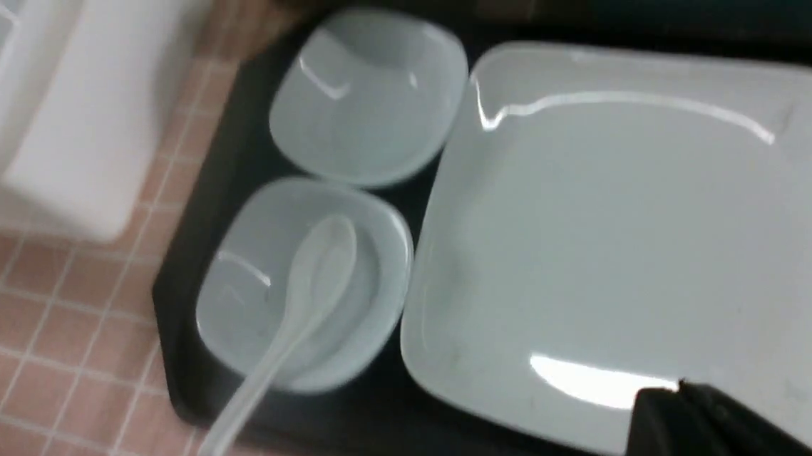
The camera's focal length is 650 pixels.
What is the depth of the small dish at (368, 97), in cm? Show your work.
Actual size ≈ 12.9 cm
Edge pixels: (288, 70), (451, 125)
Size in the image = sqrt((451 - 288)^2 + (125 - 70)^2) = 172 px
Depth = focal length * actual size / size in the image = 650 * 12.9 / 172 = 48.8 cm
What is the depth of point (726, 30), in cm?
44.7
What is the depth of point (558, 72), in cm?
46.7
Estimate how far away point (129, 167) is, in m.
0.477
